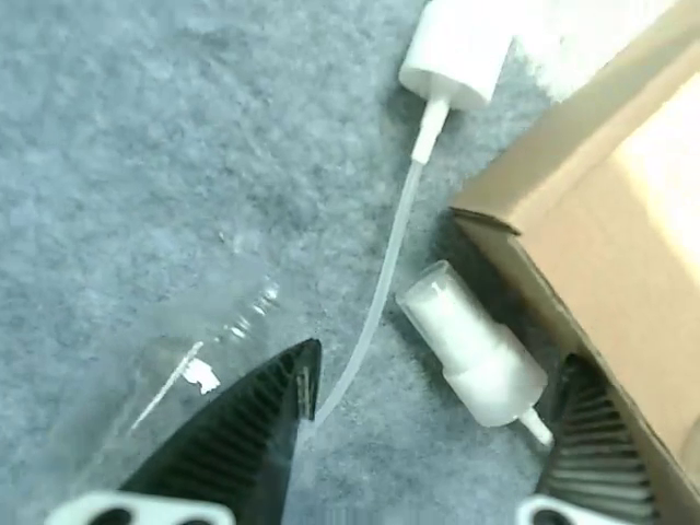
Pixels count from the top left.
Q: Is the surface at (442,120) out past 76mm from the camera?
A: Yes
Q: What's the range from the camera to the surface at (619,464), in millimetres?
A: Approximately 85mm
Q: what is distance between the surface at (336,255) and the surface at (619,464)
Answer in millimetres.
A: Approximately 82mm
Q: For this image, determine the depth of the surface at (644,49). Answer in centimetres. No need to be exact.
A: Approximately 12cm
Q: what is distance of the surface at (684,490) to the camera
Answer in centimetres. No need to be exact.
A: Approximately 11cm
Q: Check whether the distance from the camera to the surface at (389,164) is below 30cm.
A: Yes
